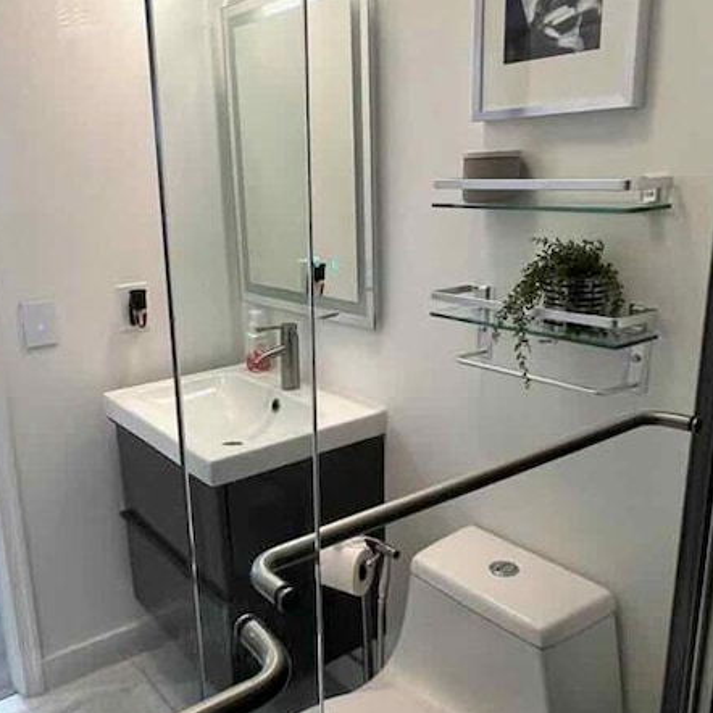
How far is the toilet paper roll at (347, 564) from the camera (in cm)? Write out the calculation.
Endpoints: (360, 536), (360, 599)
True size ≈ 12.4 cm
Size in the image = 599 - 536 = 63 px
Focal length ≈ 760 px
Distance from the camera = focal length * true size / size in the image = 760 * 12.4 / 63 = 149.6 cm
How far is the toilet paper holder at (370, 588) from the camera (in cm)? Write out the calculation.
Endpoints: (386, 540), (365, 679)
True size ≈ 27.7 cm
Size in the image = sqrt((386 - 365)^2 + (679 - 540)^2) = 141 px
Distance from the camera = focal length * true size / size in the image = 760 * 27.7 / 141 = 149.3 cm
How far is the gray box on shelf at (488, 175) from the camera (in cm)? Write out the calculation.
Endpoints: (462, 177), (529, 177)
True size ≈ 12.1 cm
Size in the image = 529 - 462 = 67 px
Distance from the camera = focal length * true size / size in the image = 760 * 12.1 / 67 = 137.3 cm
